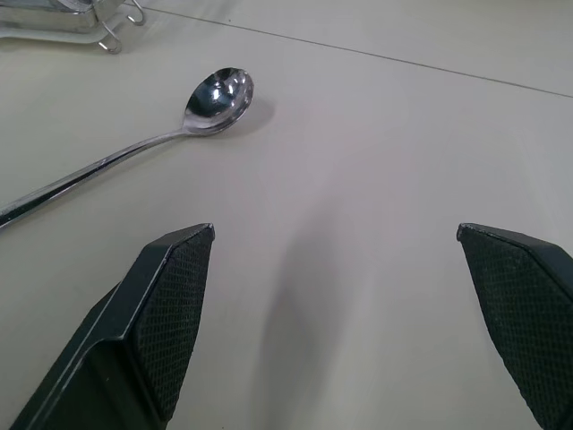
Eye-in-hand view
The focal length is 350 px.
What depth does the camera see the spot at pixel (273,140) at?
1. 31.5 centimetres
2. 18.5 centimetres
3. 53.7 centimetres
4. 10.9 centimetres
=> 2
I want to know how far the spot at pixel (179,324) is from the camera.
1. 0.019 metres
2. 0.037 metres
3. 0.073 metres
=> 3
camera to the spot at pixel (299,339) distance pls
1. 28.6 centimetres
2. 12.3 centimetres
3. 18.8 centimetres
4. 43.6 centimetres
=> 2
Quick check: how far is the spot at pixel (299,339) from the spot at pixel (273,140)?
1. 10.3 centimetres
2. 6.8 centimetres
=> 1
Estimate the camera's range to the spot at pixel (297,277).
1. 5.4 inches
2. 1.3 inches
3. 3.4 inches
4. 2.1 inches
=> 1
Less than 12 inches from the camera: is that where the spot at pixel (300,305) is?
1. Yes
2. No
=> 1
